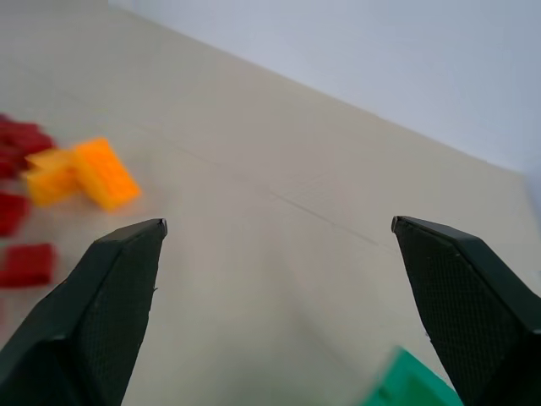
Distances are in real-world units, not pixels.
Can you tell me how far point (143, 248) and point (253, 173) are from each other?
30.9cm

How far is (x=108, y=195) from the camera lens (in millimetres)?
281

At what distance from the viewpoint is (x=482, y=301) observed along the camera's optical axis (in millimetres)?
64

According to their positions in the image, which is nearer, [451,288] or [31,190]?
[451,288]

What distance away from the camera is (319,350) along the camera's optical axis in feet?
0.81

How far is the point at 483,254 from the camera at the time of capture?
0.231 ft

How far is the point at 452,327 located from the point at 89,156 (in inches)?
11.25

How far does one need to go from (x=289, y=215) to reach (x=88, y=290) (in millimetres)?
297

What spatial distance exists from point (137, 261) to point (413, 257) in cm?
7.2

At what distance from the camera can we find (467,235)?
77 mm

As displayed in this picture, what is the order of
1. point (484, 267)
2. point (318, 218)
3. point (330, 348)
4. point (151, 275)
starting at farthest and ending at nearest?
point (318, 218) → point (330, 348) → point (151, 275) → point (484, 267)

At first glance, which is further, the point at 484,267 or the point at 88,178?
the point at 88,178

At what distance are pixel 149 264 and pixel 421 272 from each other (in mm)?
72

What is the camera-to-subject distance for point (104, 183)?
0.915 ft

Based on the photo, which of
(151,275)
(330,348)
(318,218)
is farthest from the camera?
(318,218)

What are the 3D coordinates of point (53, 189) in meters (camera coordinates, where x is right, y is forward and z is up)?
(-0.176, 0.275, 0.011)

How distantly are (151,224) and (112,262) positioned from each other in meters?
0.03

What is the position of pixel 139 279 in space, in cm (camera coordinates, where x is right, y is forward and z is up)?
(-3.1, 8.1, -1.9)

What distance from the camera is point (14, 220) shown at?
26.2cm

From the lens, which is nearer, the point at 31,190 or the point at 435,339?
the point at 435,339

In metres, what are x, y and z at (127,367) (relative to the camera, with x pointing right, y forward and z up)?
(-0.031, 0.073, -0.037)

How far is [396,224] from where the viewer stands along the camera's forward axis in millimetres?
105

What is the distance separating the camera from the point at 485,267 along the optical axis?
67 millimetres
